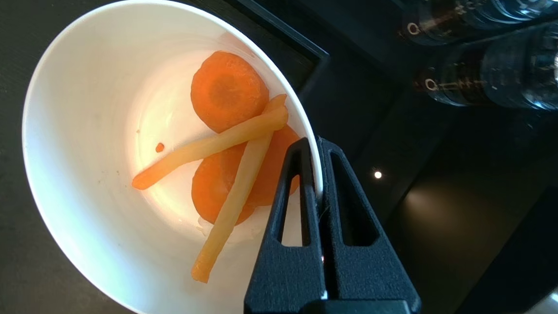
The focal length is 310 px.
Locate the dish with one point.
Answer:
(98,178)

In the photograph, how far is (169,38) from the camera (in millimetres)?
140

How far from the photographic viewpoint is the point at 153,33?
0.135m

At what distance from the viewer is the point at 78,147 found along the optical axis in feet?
0.508

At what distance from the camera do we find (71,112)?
14.9cm

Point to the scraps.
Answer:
(229,143)

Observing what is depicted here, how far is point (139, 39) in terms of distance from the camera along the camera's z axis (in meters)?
0.139
